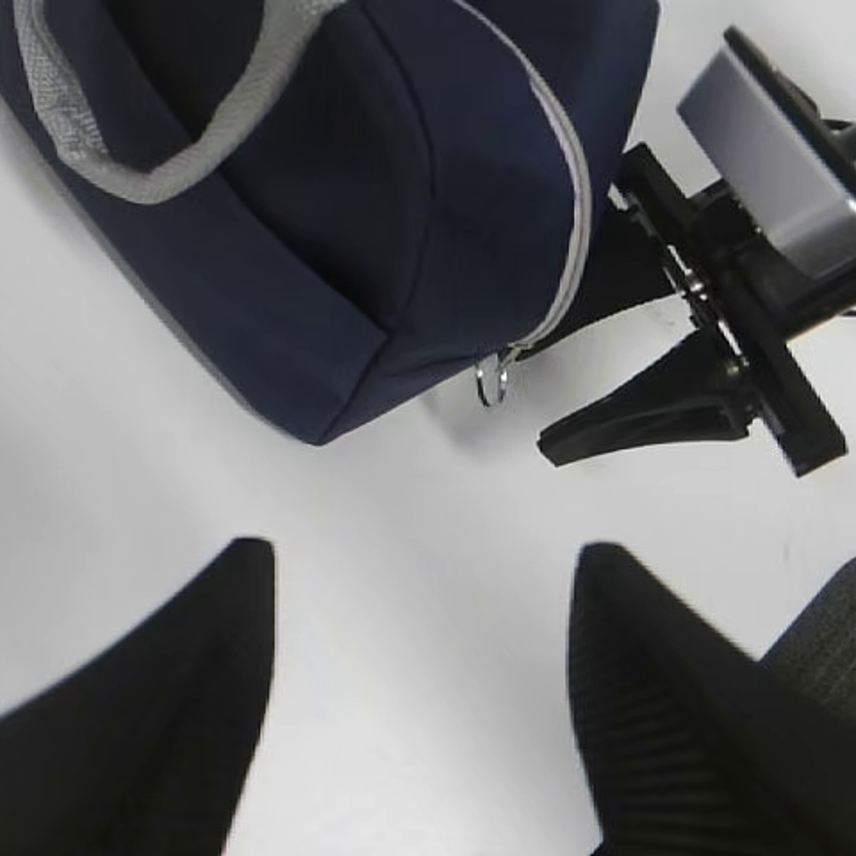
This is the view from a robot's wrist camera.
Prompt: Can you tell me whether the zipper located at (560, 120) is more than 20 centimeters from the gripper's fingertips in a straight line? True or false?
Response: false

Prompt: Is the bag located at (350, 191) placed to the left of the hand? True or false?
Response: true

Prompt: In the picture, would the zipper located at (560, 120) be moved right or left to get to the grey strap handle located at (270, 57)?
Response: left

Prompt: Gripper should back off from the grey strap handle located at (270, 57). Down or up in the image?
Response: down

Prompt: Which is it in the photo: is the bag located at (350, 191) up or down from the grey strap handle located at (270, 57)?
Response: down

